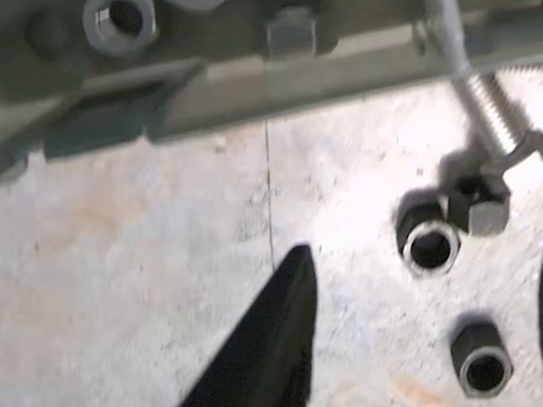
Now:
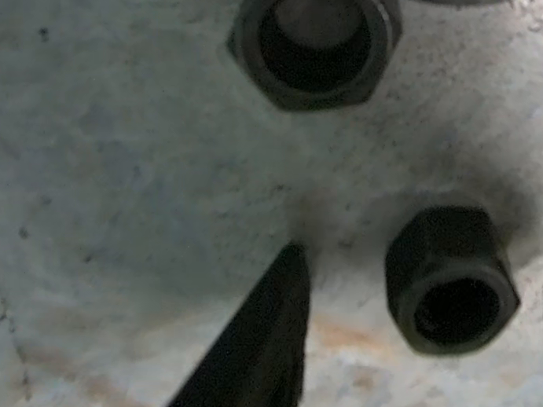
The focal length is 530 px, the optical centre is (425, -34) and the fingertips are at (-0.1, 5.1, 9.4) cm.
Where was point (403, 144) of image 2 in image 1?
[458, 291]
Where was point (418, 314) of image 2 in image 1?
[468, 374]
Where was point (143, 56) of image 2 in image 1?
[355, 256]
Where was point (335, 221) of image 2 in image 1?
[428, 331]
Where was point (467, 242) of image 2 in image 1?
[489, 340]
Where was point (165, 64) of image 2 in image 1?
[363, 258]
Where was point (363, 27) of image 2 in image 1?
[445, 241]
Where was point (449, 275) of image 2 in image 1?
[481, 353]
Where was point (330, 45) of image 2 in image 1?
[431, 248]
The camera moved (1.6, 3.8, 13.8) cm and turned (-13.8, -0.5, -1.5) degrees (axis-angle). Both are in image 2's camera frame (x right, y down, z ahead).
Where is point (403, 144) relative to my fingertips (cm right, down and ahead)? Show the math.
In image 1: (458, 291)
Lens distortion: small
Corrected for the turn = (458, 291) rotated by (13.8, 0.5, 1.5) degrees = (453, 136)
Parallax in x = 453 - 403 = 50 px
Pixels from centre = 453 - 425 = 28 px
Depth = (focal length * move right - pixels from centre * move ahead) / parallax = (530 * 1.6 - 28 * 13.8) / 50 = (848 - 386.4) / 50 = 461.6 / 50 = 9.2 cm
Right of the camera ≈ -0.4 cm
Down from the camera ≈ 2.9 cm
From the fingertips = (right, down, depth) - fingertips = (-0.4, 2.9, 9.2) - (-0.1, 5.1, 9.4) = (-0.3, -2.2, -0.2) cm
Would the fingertips close on that exact spot? no
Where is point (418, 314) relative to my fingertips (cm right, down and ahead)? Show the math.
In image 1: (468, 374)
Lens distortion: small, but non-square pixels can throw off triangulation
Estimated depth ≈ 8.9 cm
Right of the camera ≈ -0.1 cm
Down from the camera ≈ 5.5 cm
From the fingertips = (right, down, depth) - fingertips = (-0.1, 5.5, 8.9) - (-0.1, 5.1, 9.4) = (0.0, 0.4, -0.5) cm
Would the fingertips close on that exact spot? yes
